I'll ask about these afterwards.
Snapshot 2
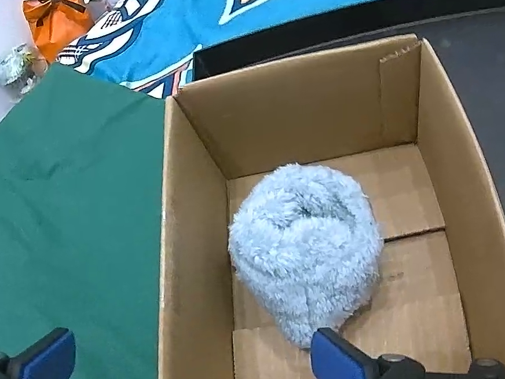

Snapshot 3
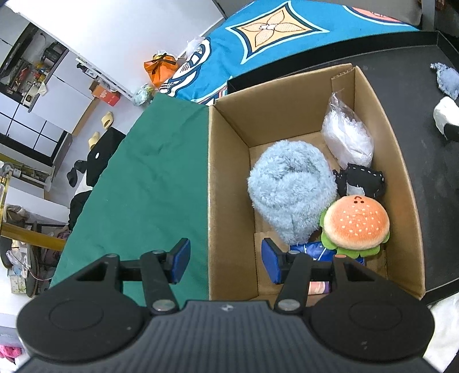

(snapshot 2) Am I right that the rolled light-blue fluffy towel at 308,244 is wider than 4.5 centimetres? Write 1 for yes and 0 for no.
1
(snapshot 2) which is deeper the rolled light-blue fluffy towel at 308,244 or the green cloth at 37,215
green cloth
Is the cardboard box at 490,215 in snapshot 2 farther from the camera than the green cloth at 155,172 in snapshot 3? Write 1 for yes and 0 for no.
0
